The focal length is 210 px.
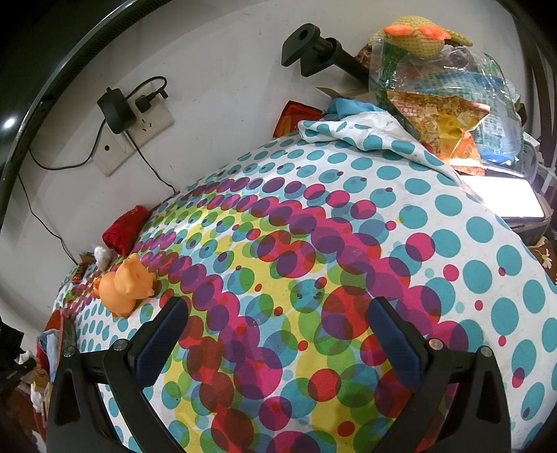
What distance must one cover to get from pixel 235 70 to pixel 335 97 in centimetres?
16.8

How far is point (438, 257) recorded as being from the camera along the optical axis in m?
0.113

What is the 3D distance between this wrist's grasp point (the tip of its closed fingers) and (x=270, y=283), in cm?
2.8

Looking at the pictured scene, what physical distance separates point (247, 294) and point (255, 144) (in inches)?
10.97

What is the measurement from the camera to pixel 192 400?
11.2cm

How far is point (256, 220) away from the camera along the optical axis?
0.701 feet

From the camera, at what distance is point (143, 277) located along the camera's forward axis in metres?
0.195

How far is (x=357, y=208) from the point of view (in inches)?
6.70

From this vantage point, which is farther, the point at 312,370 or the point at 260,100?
the point at 260,100

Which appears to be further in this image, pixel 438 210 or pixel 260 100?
pixel 260 100

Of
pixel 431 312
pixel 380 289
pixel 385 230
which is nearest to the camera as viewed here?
pixel 431 312

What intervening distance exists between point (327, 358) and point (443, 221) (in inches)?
5.03

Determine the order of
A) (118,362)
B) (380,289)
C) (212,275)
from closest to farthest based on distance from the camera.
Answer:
(118,362)
(380,289)
(212,275)

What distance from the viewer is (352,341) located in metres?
0.106

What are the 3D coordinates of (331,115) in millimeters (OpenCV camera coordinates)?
(90, -202, 310)

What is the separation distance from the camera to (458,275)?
9.8cm

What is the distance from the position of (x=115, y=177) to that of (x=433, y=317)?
1.556 feet

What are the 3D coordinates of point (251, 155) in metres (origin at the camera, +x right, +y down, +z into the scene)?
(-0.043, -0.132, 0.331)

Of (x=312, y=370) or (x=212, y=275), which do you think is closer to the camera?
(x=312, y=370)

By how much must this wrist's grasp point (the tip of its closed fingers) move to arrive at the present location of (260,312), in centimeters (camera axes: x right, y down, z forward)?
(-1.3, 1.6, 1.4)

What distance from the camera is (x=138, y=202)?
1.161 feet

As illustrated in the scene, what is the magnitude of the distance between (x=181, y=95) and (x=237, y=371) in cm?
36.1

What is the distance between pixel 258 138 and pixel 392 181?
0.812 feet

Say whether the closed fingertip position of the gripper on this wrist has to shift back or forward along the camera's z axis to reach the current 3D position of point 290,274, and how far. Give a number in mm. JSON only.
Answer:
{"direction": "forward", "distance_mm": 26}

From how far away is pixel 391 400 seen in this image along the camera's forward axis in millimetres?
74

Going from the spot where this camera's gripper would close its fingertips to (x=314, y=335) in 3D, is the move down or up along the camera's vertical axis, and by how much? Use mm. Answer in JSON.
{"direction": "down", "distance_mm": 22}

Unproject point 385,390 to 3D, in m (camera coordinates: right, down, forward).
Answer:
(0.056, 0.080, 0.079)
